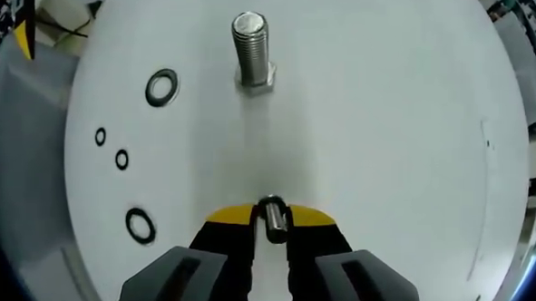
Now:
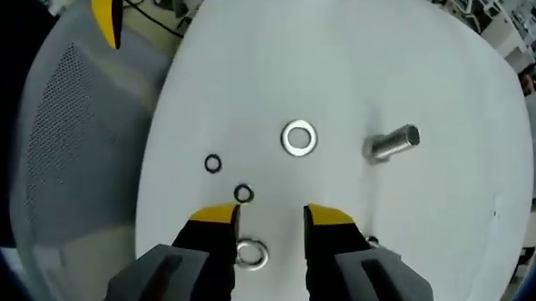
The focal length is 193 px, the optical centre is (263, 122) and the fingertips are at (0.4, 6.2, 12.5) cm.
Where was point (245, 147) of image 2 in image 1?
[120, 112]
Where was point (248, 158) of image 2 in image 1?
[123, 122]
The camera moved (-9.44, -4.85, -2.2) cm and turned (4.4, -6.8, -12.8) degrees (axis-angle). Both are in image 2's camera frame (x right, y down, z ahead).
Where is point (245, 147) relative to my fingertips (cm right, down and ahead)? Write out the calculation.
Match in image 1: (120, 112)
Lens distortion: too large to triangulate
Depth ≈ 18.2 cm
Right of the camera = (x − centre x) × depth ÷ focal length = (245 − 263) × 18.2 ÷ 193 = -1.7 cm
Down from the camera = (y − centre y) × depth ÷ focal length = (147 − 122) × 18.2 ÷ 193 = 2.4 cm
Offset = (right, down, depth) − fingertips = (-1.7, 2.4, 18.2) − (0.4, 6.2, 12.5) = (-2.1, -3.8, 5.7) cm
Between the fingers? no
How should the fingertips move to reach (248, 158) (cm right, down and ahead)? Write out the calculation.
Match in image 1: (123, 122)
Lens distortion: too large to triangulate
Depth ≈ 17.9 cm
Right of the camera = (x − centre x) × depth ÷ focal length = (248 − 263) × 17.9 ÷ 193 = -1.4 cm
Down from the camera = (y − centre y) × depth ÷ focal length = (158 − 122) × 17.9 ÷ 193 = 3.3 cm
Offset = (right, down, depth) − fingertips = (-1.4, 3.3, 17.9) − (0.4, 6.2, 12.5) = (-1.8, -2.9, 5.4) cm
Between the fingers? no
